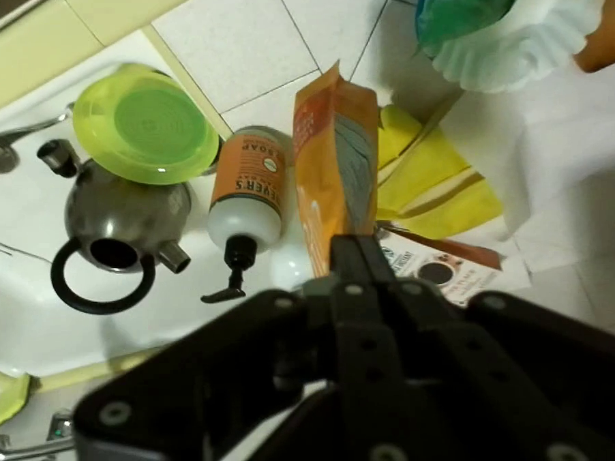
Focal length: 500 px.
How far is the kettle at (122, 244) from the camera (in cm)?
74.4
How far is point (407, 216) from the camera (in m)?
0.521
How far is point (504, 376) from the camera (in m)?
0.089
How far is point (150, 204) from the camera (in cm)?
70.9
